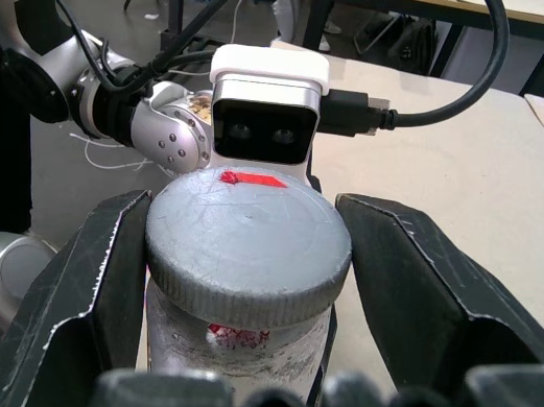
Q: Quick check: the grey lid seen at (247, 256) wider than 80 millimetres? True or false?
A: false
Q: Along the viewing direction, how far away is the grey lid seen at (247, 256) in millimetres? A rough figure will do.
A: 83 millimetres
